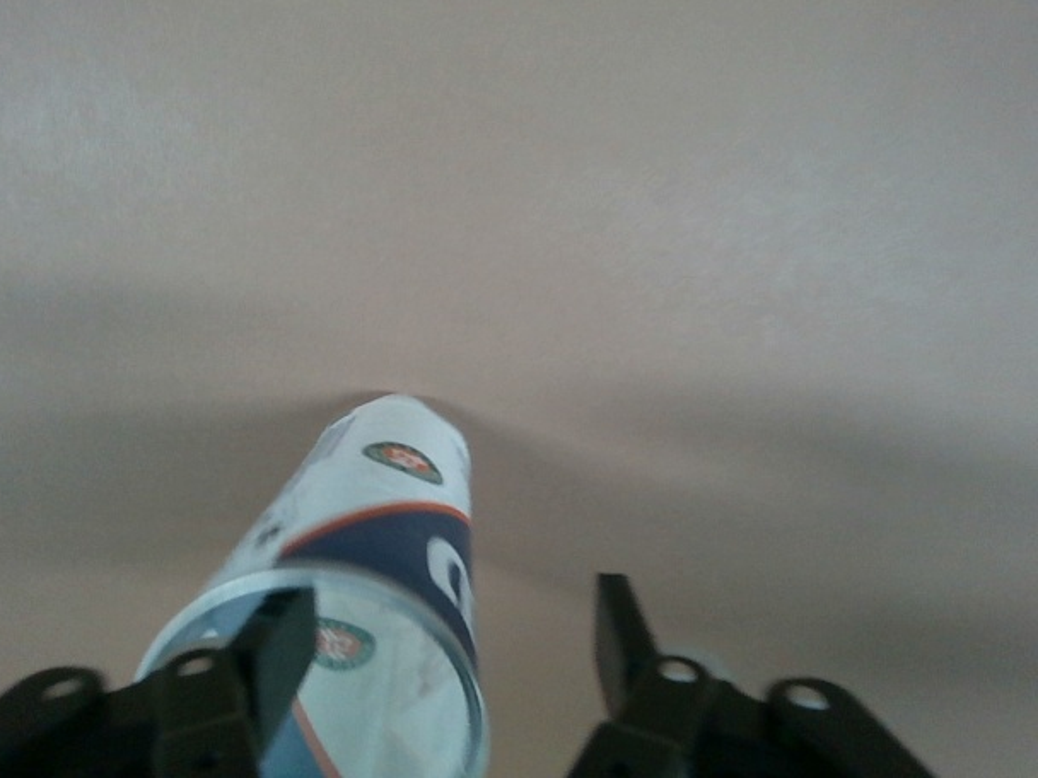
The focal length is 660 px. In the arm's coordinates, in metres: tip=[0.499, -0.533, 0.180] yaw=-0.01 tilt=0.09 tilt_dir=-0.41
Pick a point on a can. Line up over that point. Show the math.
Can: at (373, 592)
Where the gripper would land: (455, 625)
Gap right in the picture: about -0.018 m
Gap up in the picture: about 0.017 m
Picture right, in the arm's axes = (cos(yaw), sin(yaw)) = (cos(-0.01), sin(-0.01)) = (1.000, -0.010)
Picture up, in the arm's axes = (-sin(yaw), cos(yaw)) = (0.010, 1.000)
Move = gap right * picture right + gap up * picture up = -0.018 * (1.000, -0.010) + 0.017 * (0.010, 1.000) = (-0.018, 0.017) m
Goal = tip + move = (0.499, -0.533) + (-0.018, 0.017) = (0.481, -0.516) m
Length of the move = sqrt((-0.018)^2 + 0.017^2) = 0.025 m
Already lined up (within 0.02 m)? 0.025 >= 0.02, so no
